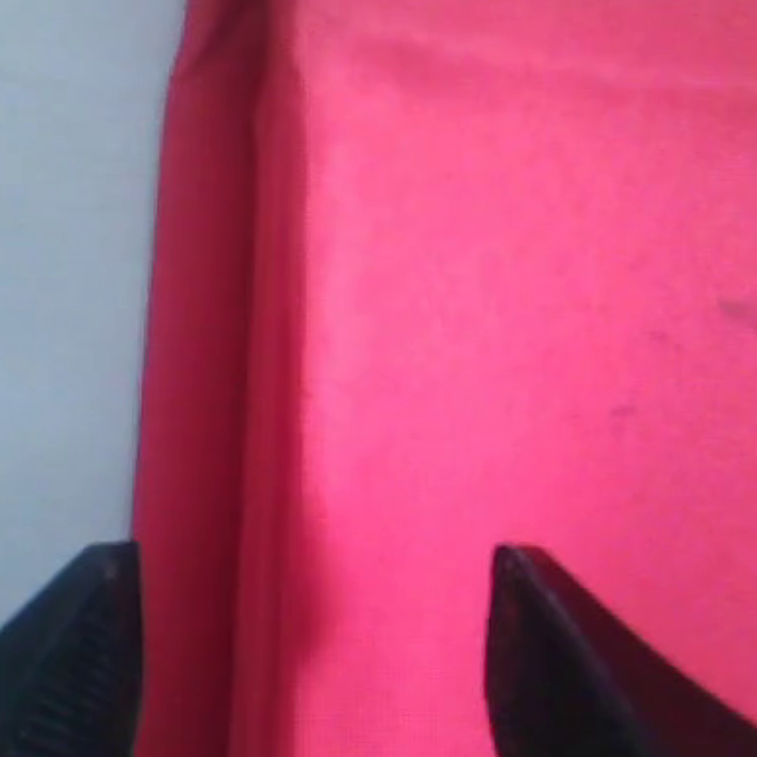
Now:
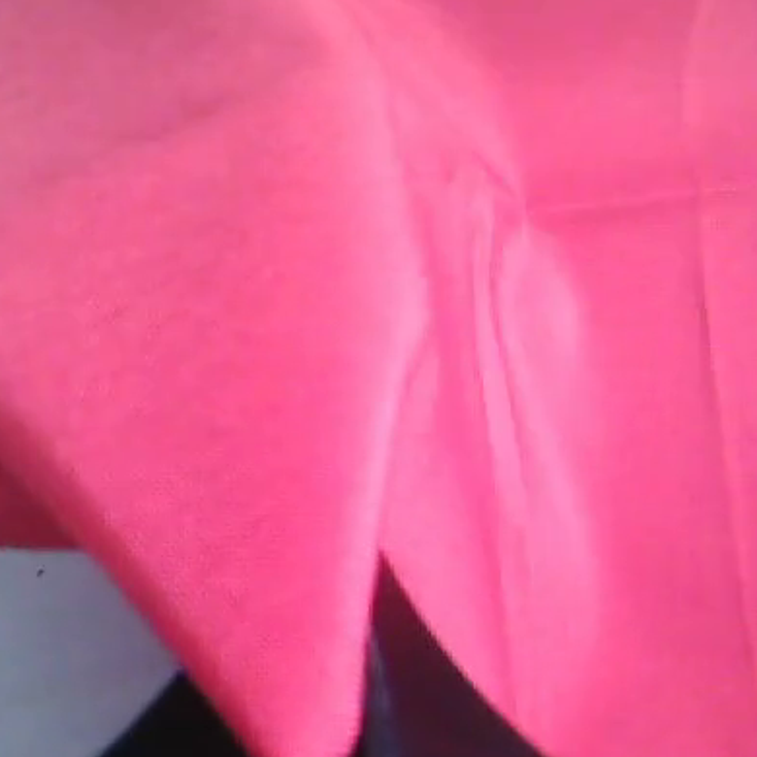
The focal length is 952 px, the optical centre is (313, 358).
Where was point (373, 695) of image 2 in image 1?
on the gripper
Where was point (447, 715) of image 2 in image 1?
on the gripper
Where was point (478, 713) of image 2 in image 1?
on the gripper
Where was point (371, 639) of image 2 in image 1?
on the gripper
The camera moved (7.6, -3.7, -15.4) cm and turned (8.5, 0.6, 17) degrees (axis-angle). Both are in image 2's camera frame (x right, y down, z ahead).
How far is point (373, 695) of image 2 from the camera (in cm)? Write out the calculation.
In image 1: it moves with the camera, so can't triangulate
Depth by eye ≈ 8.2 cm
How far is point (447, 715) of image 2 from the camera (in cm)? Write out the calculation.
In image 1: it moves with the camera, so can't triangulate
Depth by eye ≈ 7.9 cm
